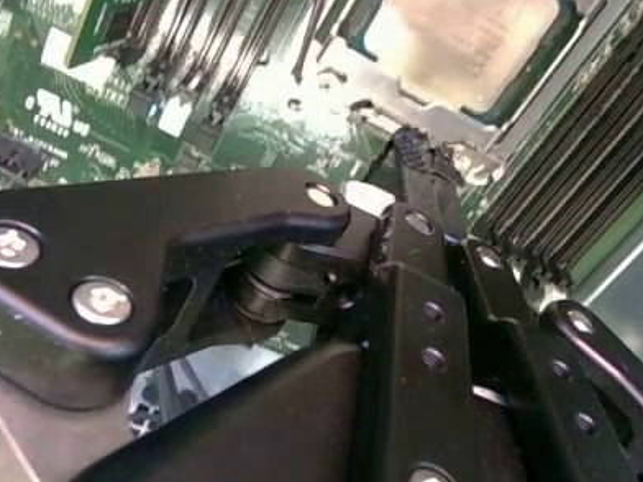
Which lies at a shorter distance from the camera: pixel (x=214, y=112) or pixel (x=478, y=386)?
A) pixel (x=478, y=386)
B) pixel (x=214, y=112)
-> A) pixel (x=478, y=386)
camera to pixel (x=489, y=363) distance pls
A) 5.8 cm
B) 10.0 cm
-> B) 10.0 cm
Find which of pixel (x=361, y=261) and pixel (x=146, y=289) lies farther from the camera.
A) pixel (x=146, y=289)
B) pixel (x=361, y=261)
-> B) pixel (x=361, y=261)
